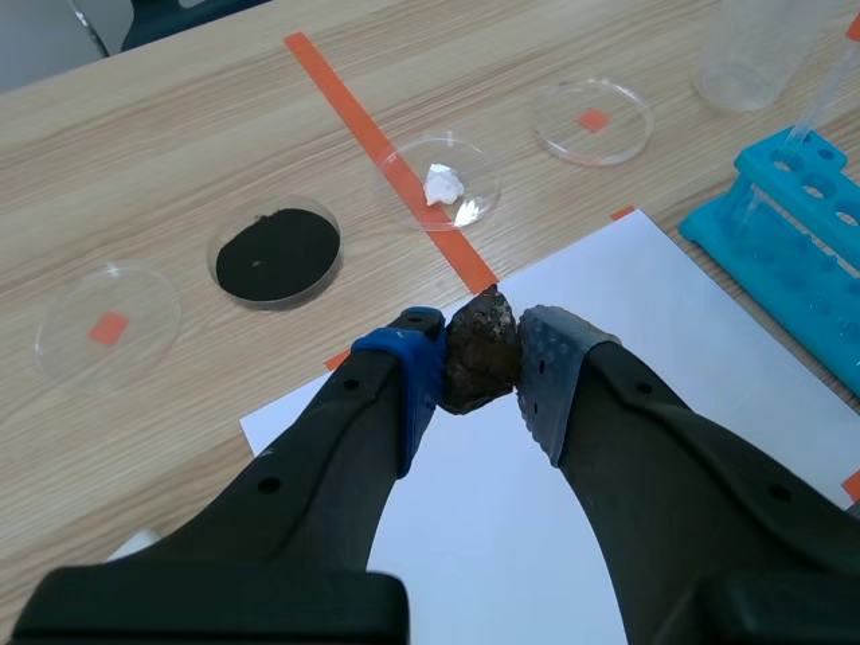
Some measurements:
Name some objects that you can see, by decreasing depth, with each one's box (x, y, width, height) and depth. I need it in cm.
- orange tape strip: [578, 109, 31, 24], 40.7 cm
- clear petri dish: [532, 78, 121, 89], 40.6 cm
- clear petri dish: [375, 132, 126, 99], 38.6 cm
- clear plastic cup: [693, 0, 151, 112], 37.0 cm
- white crumpled piece: [425, 164, 40, 42], 35.9 cm
- orange tape strip: [285, 32, 214, 262], 34.9 cm
- black powder: [215, 208, 125, 94], 34.7 cm
- blue test tube rack: [680, 130, 180, 265], 33.3 cm
- clear petri dish: [35, 263, 146, 131], 32.6 cm
- orange tape strip: [89, 312, 41, 35], 32.6 cm
- white paper sheet: [242, 211, 618, 434], 26.0 cm

